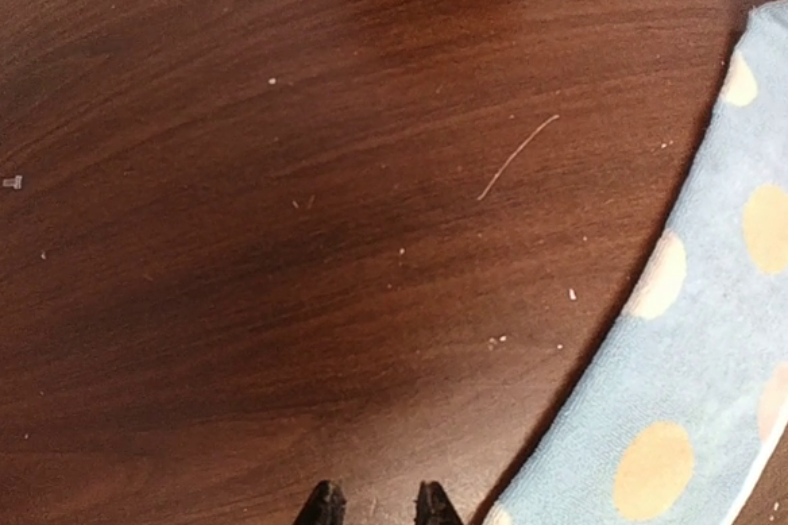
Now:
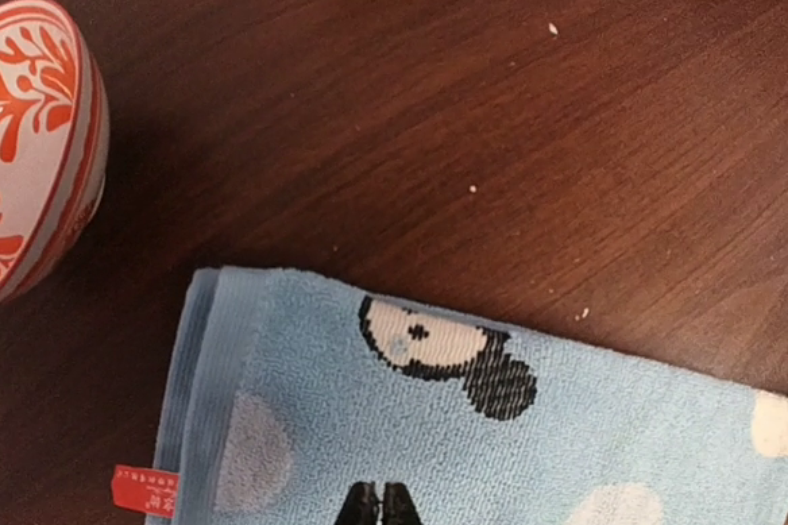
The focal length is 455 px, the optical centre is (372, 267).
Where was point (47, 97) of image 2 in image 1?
out of view
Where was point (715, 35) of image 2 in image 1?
out of view
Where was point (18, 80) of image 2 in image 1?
out of view
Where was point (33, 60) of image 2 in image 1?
out of view
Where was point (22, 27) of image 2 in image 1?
out of view
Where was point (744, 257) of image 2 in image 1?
out of view
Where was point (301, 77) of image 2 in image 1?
out of view
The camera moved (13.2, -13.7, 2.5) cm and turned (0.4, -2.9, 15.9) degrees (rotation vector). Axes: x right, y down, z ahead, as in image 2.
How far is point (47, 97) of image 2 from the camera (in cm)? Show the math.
Match in image 1: out of view, so can't triangulate
Estimated depth: about 14.6 cm
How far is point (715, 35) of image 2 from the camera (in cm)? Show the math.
Match in image 1: out of view, so can't triangulate
Estimated depth: about 15.2 cm
